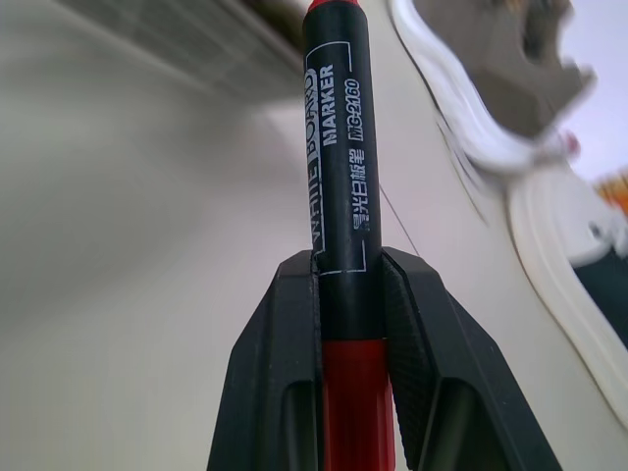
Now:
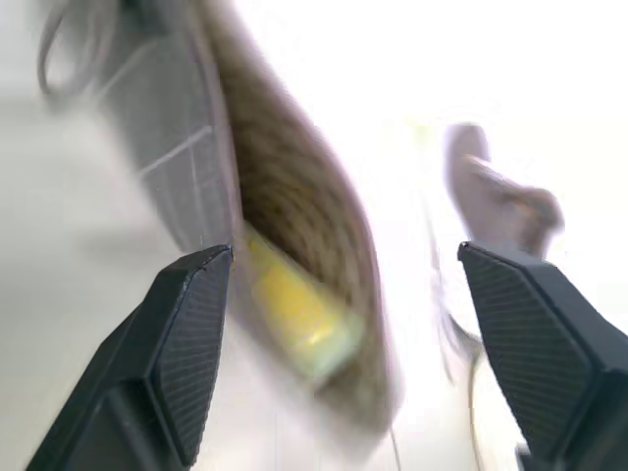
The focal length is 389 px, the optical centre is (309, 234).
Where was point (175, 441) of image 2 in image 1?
on the gripper
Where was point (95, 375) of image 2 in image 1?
on the gripper
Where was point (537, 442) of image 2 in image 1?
on the gripper
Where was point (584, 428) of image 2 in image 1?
on the gripper
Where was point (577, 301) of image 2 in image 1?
on the gripper
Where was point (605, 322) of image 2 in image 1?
on the gripper
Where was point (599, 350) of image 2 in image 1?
on the gripper
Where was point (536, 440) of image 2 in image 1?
on the gripper
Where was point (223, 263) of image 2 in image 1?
on the gripper
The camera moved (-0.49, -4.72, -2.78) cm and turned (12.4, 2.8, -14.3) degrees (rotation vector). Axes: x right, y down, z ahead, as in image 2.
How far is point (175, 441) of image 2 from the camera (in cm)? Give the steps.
Same point in image 1: it moves with the camera, so can't triangulate
Depth ≈ 6.4 cm
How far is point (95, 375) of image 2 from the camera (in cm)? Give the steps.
Same point in image 1: it moves with the camera, so can't triangulate
Depth ≈ 5.7 cm
